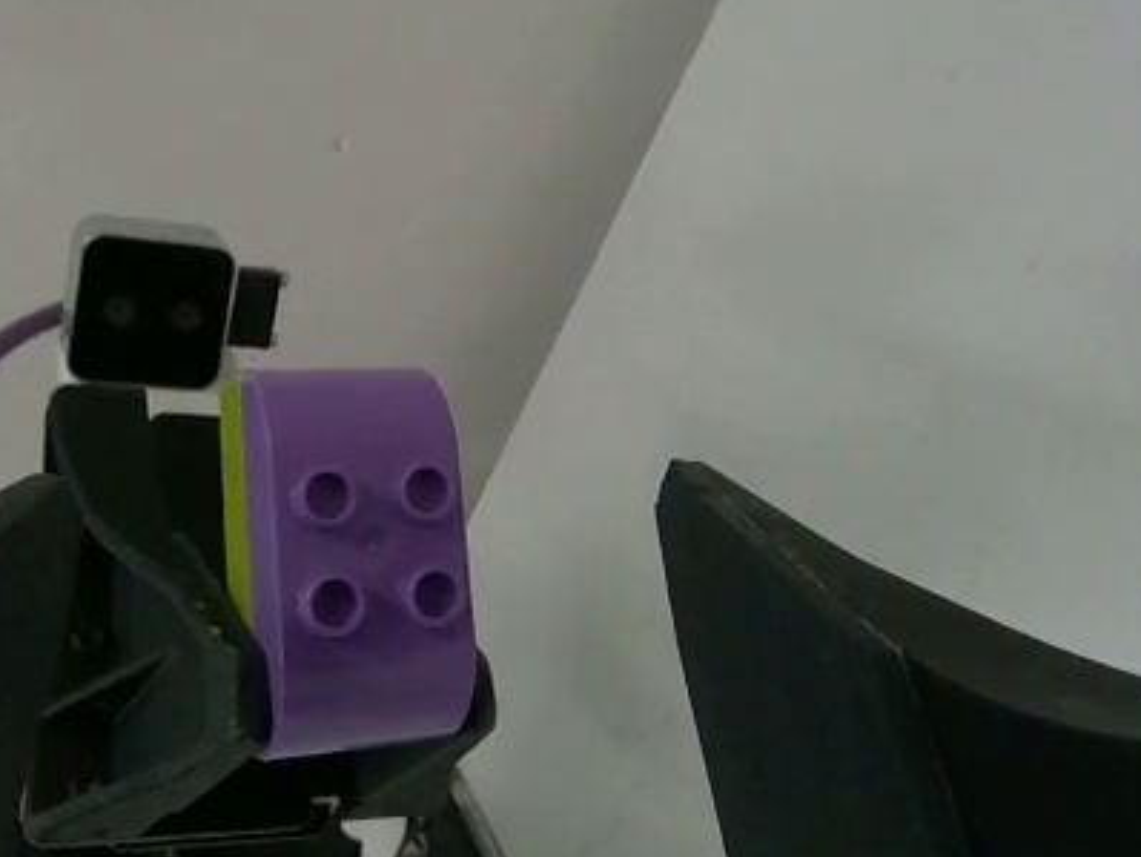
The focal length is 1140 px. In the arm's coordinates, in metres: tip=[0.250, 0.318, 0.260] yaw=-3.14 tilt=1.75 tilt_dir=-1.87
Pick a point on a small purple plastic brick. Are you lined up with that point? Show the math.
Small purple plastic brick: pixel (365, 634)
Where the gripper would land if it went straight down: right of the image
Offset right in the image ≈ -0.029 m
Offset up in the image ≈ 0.008 m
Image right, in the arm's axes = (cos(yaw), sin(yaw)) = (cos(-3.14), sin(-3.14)) = (-1.000, -0.002)
Image up, in the arm's axes = (-sin(yaw), cos(yaw)) = (0.002, -1.000)
Move = offset right × image right + offset up × image up = -0.029 × (-1.000, -0.002) + 0.008 × (0.002, -1.000) = (0.029, -0.008) m
Target = tip + move = (0.250, 0.318) + (0.029, -0.008) = (0.279, 0.310) m
Length of the move = √(0.029² + (-0.008)²) = 0.030 m
Lined up (within 0.02 m)? 0.030 ≥ 0.02, so no
